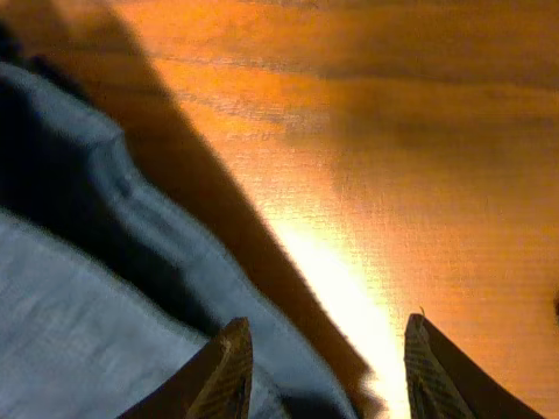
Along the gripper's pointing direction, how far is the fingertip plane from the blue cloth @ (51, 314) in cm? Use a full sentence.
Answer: The axial distance from the jaws to the blue cloth @ (51, 314) is 5.2 centimeters.
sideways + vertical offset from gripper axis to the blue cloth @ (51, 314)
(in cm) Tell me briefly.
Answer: The gripper should go 11.6 centimeters left and 3.6 centimeters down.
